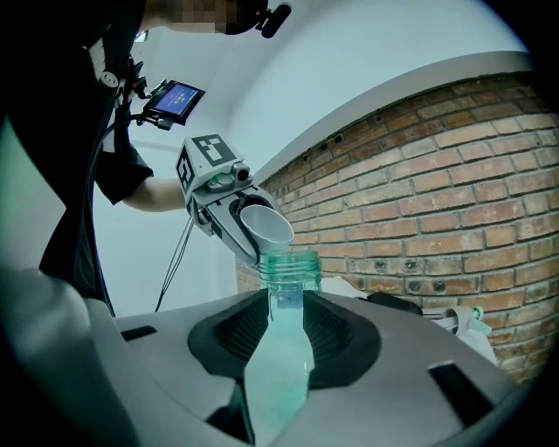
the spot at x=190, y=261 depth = 1204 millimetres.
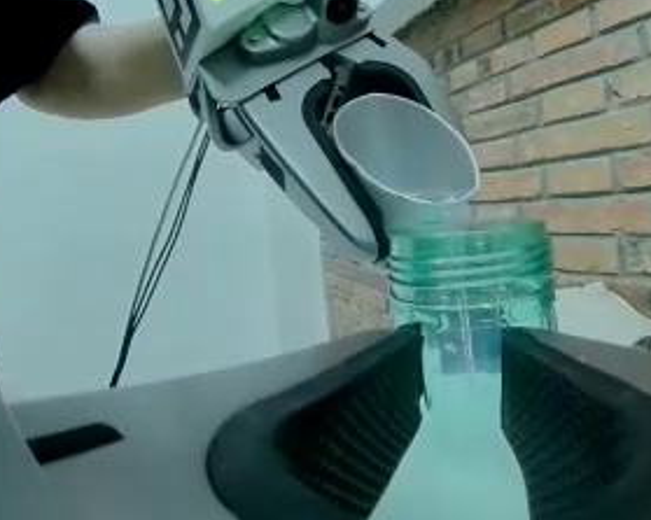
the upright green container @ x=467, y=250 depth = 109 millimetres.
